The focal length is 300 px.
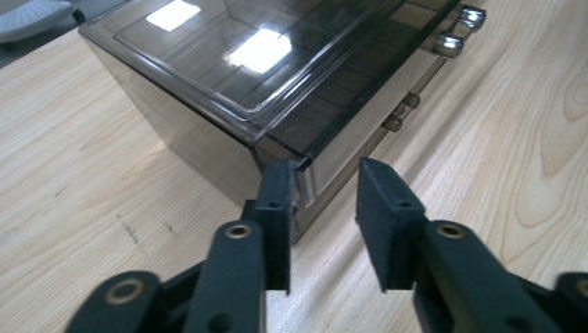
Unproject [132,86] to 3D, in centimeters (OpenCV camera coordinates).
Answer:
(-8.5, -4.2, 15.8)

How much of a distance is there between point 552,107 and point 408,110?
0.109 m

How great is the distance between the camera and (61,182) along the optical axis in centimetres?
22.9

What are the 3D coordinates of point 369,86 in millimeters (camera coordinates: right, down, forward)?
(26, -28, 106)

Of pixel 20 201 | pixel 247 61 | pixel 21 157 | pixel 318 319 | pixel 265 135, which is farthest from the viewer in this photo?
pixel 21 157

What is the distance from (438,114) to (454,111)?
1.2cm

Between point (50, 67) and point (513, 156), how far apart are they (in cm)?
43.1

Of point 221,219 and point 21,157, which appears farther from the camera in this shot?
point 21,157

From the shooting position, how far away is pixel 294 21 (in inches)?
5.00

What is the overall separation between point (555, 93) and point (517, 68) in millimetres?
34

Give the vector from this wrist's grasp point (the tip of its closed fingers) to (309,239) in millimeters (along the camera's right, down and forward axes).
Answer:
(0, 38, 73)

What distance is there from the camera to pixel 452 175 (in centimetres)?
20.0

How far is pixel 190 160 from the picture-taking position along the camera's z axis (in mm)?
205

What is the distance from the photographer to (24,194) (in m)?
0.227

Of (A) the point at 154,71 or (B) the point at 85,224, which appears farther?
(B) the point at 85,224

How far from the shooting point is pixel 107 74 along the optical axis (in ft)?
0.973

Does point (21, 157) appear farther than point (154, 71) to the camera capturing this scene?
Yes

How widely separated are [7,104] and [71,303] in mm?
226

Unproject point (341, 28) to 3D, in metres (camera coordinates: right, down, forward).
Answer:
(0.019, -0.055, 0.119)

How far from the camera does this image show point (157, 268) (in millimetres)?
186

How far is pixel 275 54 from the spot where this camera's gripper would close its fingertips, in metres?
0.056

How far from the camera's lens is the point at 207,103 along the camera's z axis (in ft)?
0.361

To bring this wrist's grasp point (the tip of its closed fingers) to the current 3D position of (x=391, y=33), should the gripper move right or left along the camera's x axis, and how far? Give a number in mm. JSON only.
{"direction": "right", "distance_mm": 30}

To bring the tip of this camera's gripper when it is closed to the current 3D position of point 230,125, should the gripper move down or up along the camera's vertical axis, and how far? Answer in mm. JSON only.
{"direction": "up", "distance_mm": 22}

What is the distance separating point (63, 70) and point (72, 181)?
0.152 m

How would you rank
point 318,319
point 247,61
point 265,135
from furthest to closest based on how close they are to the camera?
point 318,319, point 247,61, point 265,135

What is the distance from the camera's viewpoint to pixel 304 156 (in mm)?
93
